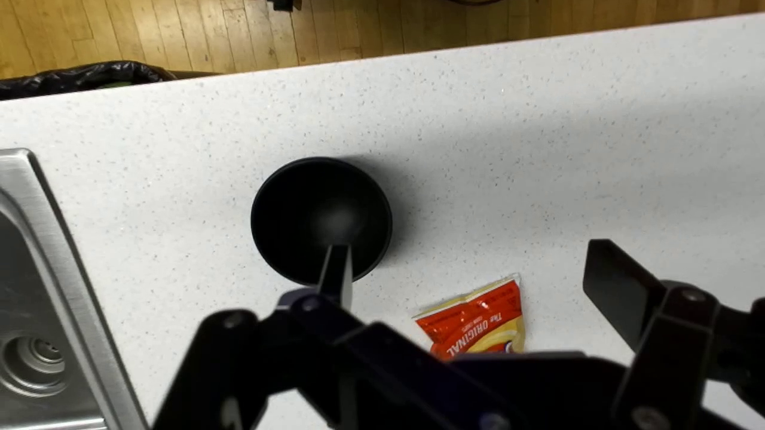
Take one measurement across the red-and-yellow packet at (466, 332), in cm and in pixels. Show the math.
Physical span: about 10.2 cm
Edges: (431, 346), (521, 311)
Apparent span = sqrt((521 - 431)^2 + (346 - 311)^2) = 97 px
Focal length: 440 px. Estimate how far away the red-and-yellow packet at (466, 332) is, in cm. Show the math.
Depth = focal length * physical span / apparent span = 440 * 10.2 / 97 = 46.3 cm
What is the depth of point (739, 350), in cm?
10.6
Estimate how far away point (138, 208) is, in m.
0.43
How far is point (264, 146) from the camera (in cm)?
41.3
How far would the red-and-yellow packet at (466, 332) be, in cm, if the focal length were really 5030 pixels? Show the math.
Depth = focal length * physical span / apparent span = 5030 * 10.2 / 97 = 528.9 cm
